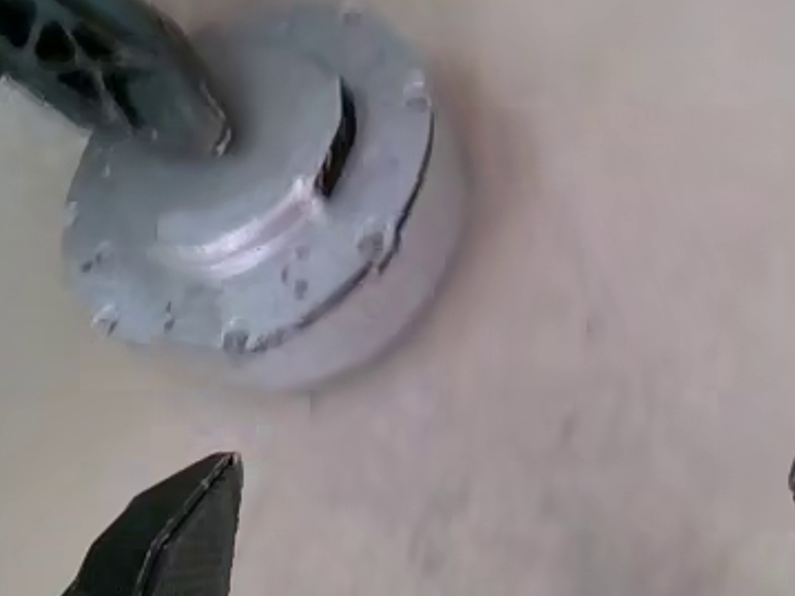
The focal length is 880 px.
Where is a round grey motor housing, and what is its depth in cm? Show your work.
Position in the image: (284, 255)
Endpoints: (140, 343), (421, 62)
Apparent size = √((421 - 140)² + (343 - 62)²) = 397 px
Physical size ≈ 8.4 cm
Depth = focal length · physical size / apparent size = 880 · 8.4 / 397 = 18.6 cm
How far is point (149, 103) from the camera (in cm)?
17.7
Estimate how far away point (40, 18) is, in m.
0.171
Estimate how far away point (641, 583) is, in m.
0.159
